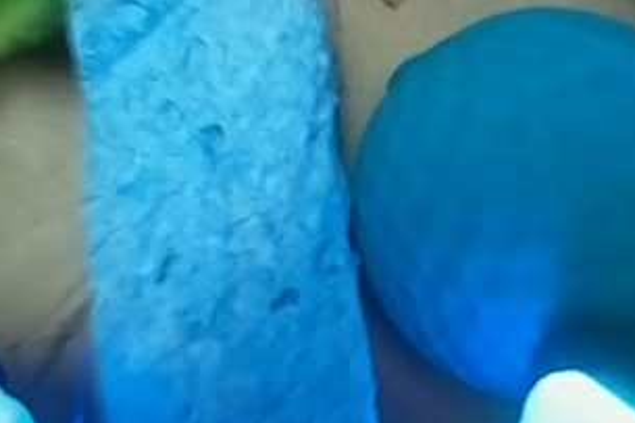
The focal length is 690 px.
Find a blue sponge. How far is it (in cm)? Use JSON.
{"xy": [223, 299], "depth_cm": 6.1}
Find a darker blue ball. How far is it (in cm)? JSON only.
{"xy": [559, 178], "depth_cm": 5.8}
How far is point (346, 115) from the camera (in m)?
0.09
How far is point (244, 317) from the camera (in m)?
0.06
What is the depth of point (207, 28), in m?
0.07
